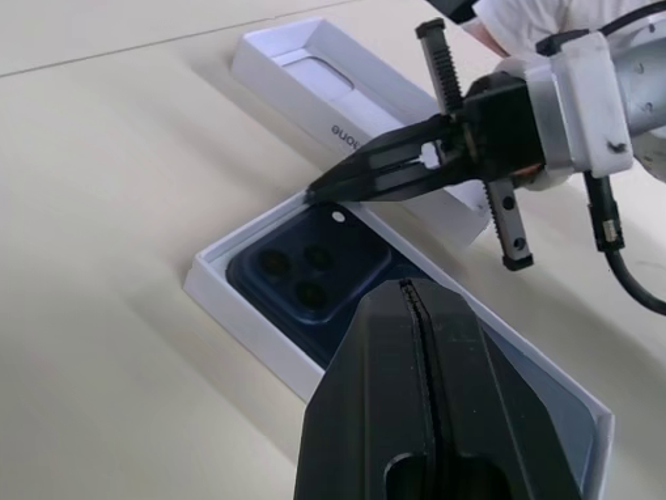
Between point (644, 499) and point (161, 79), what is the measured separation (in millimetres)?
310

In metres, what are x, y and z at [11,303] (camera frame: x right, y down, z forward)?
(-0.101, 0.017, 0.166)

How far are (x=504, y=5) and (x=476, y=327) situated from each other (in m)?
0.96

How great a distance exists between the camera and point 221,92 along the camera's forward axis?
0.29 metres

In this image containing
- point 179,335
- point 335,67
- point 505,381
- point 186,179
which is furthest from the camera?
point 335,67

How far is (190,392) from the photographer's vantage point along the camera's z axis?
0.17m

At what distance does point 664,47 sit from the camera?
0.22 m

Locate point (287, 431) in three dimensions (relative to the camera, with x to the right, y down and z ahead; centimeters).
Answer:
(-1.6, 6.2, 17.8)

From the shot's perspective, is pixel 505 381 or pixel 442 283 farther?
pixel 442 283

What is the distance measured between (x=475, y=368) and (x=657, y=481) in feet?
0.77

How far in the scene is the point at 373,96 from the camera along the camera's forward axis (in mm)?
360

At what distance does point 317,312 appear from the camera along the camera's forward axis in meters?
0.20

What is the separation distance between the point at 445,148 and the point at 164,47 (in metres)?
0.17

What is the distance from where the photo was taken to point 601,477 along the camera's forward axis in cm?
19.8

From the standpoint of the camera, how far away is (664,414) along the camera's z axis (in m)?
0.27

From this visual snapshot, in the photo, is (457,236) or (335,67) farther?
(335,67)

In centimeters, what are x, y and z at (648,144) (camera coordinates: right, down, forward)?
(15.6, -5.2, 24.7)

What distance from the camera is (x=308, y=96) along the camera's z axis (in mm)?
288

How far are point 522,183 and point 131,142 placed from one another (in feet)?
0.58

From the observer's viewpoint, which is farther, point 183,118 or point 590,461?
point 183,118

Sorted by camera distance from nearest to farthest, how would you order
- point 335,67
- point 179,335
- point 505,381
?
point 505,381, point 179,335, point 335,67

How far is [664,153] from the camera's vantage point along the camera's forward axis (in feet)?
0.82

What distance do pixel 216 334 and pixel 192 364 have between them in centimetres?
1.5
